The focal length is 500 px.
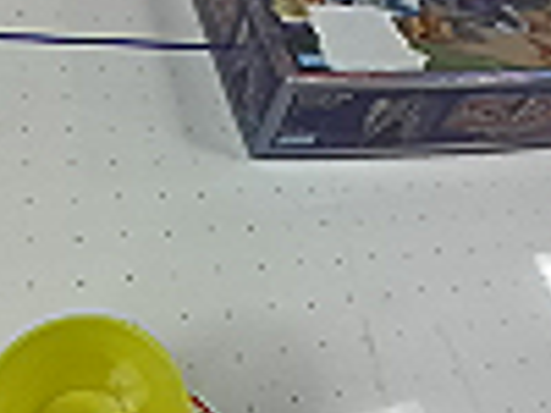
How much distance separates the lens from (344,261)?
1.031ft

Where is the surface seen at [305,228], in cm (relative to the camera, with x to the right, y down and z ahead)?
(1.8, 1.4, 31.8)

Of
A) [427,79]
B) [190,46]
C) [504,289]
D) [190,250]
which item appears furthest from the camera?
[190,46]

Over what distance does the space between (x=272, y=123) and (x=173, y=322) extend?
0.133 metres

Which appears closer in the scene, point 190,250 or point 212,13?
point 190,250

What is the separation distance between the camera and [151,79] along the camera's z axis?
342 millimetres

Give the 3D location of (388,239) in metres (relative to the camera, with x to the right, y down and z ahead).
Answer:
(0.071, 0.022, 0.334)

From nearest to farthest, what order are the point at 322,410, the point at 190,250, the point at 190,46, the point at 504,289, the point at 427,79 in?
the point at 322,410
the point at 190,250
the point at 427,79
the point at 504,289
the point at 190,46

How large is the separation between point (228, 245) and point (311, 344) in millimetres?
73

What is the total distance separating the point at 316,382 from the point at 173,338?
80 millimetres

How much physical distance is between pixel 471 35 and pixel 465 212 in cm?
11.9

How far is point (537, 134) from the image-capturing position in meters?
0.412

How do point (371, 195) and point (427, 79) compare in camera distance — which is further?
point (371, 195)

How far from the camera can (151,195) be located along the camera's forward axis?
0.963ft

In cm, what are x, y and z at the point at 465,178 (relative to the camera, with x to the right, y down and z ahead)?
(13.7, -2.0, 38.8)

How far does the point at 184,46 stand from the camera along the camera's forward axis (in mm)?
367

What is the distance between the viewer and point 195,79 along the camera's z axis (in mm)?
355

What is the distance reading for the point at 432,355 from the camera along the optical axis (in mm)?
299

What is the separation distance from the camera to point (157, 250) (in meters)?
0.276

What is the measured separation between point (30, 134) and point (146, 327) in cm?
13.9

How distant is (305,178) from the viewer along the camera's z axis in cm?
33.9

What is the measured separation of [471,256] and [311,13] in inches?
7.45

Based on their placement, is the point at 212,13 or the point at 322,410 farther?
the point at 212,13
